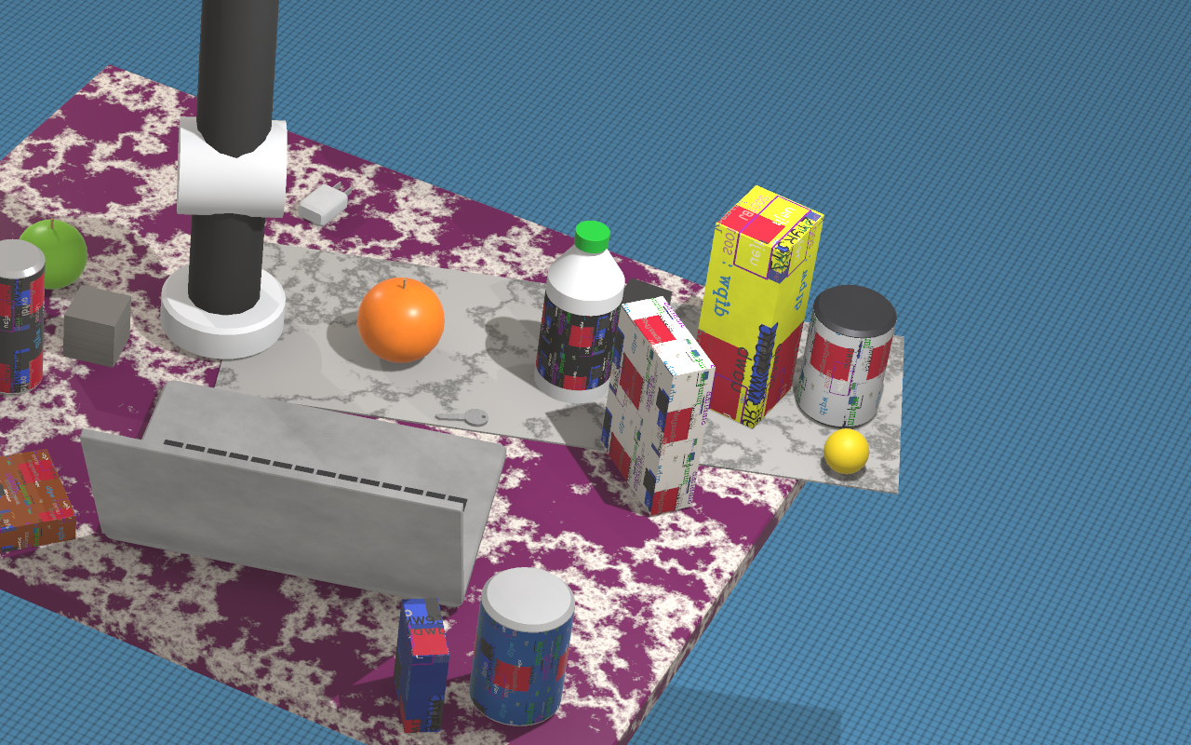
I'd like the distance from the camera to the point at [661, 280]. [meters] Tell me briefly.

Approximately 3.27 m.

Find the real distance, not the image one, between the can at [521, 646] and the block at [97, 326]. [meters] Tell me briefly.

Straight line: 0.56 m.

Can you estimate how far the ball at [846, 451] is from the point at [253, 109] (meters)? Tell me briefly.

About 0.59 m.

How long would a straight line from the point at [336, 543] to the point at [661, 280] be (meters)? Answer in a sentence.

It comes to 0.57 m.

